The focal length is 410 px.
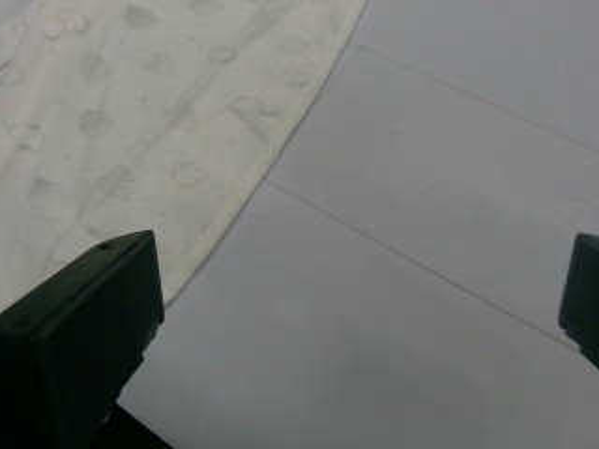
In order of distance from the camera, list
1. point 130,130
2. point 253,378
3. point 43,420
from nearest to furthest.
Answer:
point 43,420 → point 253,378 → point 130,130

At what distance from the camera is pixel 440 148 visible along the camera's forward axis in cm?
18.8

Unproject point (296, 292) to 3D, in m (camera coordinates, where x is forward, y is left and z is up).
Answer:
(0.168, 0.001, -0.028)

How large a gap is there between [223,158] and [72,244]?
75 mm

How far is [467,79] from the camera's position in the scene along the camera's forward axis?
0.660 feet

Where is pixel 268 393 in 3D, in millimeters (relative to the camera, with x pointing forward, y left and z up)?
(155, 11, -64)

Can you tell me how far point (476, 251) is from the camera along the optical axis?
6.64 inches

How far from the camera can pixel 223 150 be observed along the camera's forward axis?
0.633 ft

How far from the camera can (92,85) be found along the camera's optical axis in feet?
0.691

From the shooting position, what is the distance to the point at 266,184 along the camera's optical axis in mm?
187

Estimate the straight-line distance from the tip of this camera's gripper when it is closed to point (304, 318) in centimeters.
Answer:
6.3

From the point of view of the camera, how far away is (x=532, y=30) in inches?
8.25

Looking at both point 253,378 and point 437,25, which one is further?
point 437,25

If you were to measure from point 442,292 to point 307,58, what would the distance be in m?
0.135

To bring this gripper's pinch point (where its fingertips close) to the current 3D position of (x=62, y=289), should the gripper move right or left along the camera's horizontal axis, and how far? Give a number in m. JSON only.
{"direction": "left", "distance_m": 0.054}

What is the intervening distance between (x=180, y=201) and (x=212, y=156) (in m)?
0.026

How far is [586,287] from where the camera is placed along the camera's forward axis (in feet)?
0.263

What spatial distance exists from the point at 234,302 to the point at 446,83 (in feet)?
0.485

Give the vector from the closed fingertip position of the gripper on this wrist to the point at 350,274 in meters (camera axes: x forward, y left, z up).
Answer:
(0.057, -0.007, -0.014)

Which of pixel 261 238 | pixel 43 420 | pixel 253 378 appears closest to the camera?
pixel 43 420

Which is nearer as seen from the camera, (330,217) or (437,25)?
(330,217)

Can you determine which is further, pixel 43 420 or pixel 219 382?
pixel 219 382

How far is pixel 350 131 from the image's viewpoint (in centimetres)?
19.5

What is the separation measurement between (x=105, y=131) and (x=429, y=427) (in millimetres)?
192

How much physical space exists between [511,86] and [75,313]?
0.211 m

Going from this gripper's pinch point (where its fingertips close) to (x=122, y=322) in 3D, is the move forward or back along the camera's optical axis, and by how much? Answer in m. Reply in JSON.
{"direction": "back", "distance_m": 0.033}

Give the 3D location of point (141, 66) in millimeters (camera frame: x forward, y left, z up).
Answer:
(215, 82, 82)
